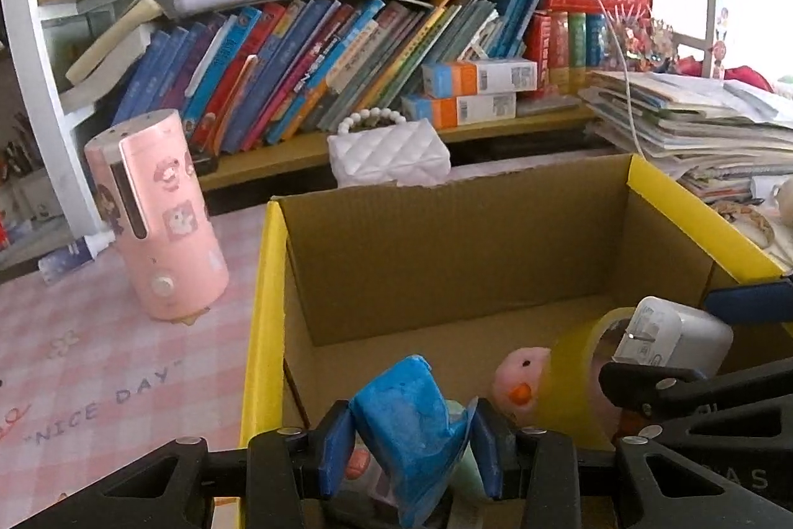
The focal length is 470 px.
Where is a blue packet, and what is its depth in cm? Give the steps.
Position in the image: (405, 426)
Edges: (391, 368), (445, 487)
Apparent span = √((445 - 391)² + (487 - 368)²) = 131 px
Real span ≈ 4.2 cm
Depth = focal length × real span / apparent span = 470 × 4.2 / 131 = 15.1 cm
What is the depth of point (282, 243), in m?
0.239
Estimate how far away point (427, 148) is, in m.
0.486
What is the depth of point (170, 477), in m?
0.080
